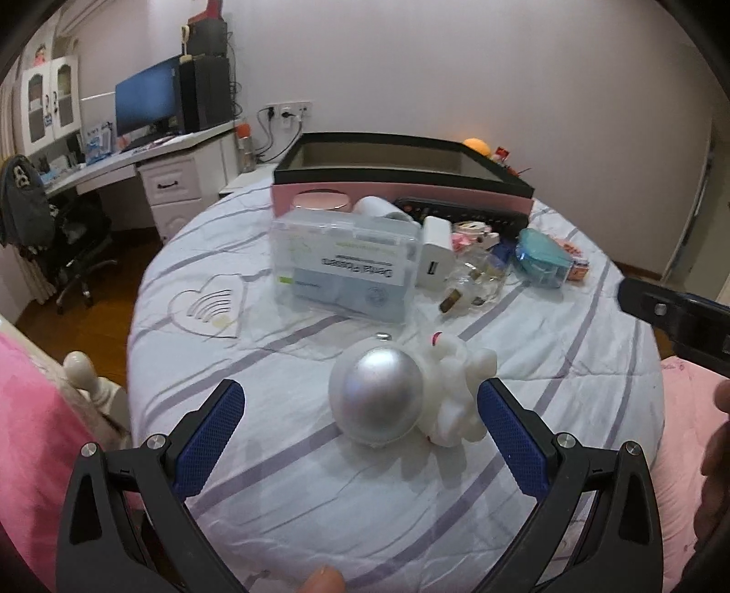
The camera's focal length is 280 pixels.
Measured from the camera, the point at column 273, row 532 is 8.6 centimetres away.
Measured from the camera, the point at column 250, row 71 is 98.9 centimetres away.
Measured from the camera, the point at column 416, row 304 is 19.0 centimetres away.
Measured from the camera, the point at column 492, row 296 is 19.8 centimetres away.
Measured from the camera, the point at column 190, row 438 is 6.6 centimetres away.
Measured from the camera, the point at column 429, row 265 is 19.8 centimetres away.
